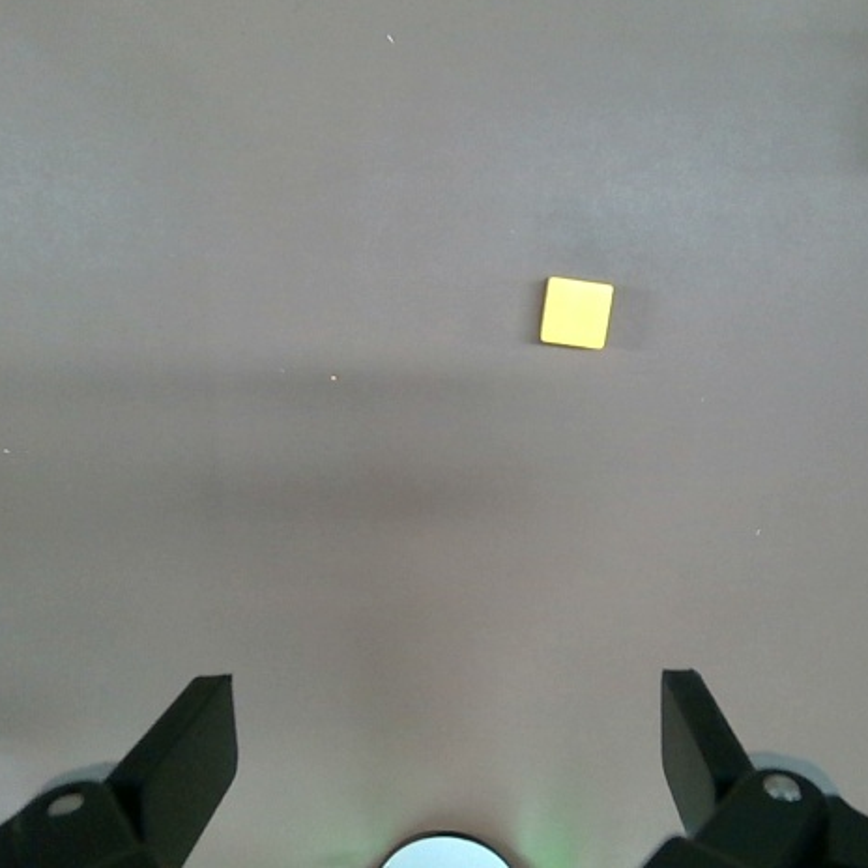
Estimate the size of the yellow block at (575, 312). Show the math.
Real size ~ 5.1 cm
Opposite edges: (543, 308), (608, 317)
Apparent size = sqrt((608 - 543)**2 + (317 - 308)**2) = 66 px
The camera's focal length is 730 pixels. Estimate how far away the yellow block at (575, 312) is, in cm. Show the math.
Depth = focal length * real size / apparent size = 730 * 5.1 / 66 = 56.4 cm
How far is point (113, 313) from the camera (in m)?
0.626
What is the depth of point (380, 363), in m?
0.622
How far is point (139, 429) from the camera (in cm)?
64.8
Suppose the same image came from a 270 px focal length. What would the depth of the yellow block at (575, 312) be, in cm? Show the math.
Depth = focal length * real size / apparent size = 270 * 5.1 / 66 = 20.9 cm
